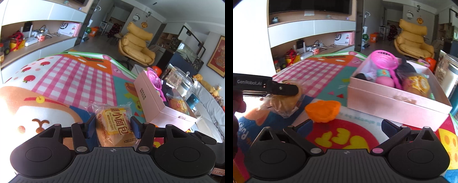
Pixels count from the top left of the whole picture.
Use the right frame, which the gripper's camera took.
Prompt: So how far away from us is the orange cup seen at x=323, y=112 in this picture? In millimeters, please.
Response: About 160 mm.

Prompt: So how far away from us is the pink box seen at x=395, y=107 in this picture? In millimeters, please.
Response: About 160 mm.

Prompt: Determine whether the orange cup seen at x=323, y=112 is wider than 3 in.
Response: Nope.

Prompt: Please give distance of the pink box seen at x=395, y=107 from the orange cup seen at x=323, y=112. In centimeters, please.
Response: About 11.6 cm.

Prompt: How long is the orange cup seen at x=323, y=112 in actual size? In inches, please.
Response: About 2.2 in.

